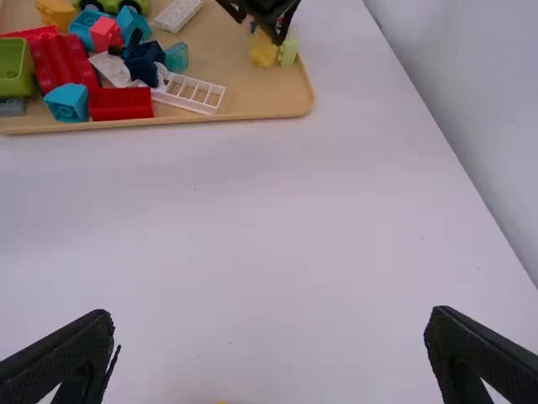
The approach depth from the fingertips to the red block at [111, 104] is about 29.3 centimeters.
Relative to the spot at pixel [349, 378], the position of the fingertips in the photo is higher.
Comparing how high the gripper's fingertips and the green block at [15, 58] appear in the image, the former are lower.
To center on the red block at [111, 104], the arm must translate left.
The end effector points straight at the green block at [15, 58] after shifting 27.5 centimeters left and 6.2 centimeters up.
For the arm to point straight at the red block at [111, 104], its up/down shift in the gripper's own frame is 1.7 centimeters up.
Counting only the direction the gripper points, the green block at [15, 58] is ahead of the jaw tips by 31.3 centimeters.
